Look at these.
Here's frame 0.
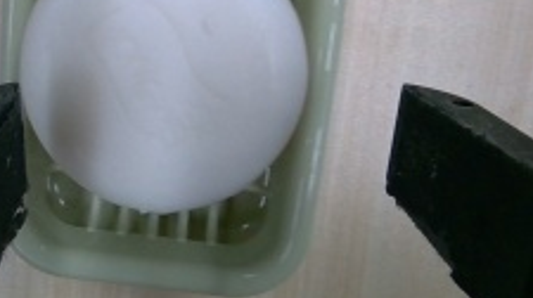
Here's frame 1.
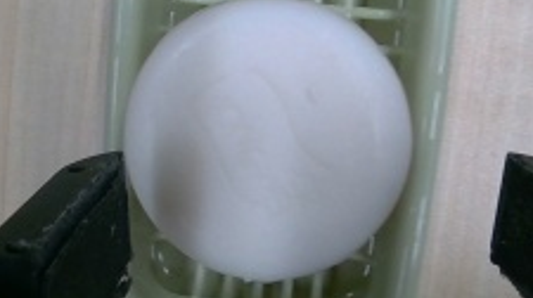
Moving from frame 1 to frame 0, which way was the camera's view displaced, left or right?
Right

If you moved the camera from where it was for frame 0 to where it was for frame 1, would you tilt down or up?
Up

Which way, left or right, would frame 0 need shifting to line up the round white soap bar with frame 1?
Right

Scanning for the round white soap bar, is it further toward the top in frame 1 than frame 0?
No

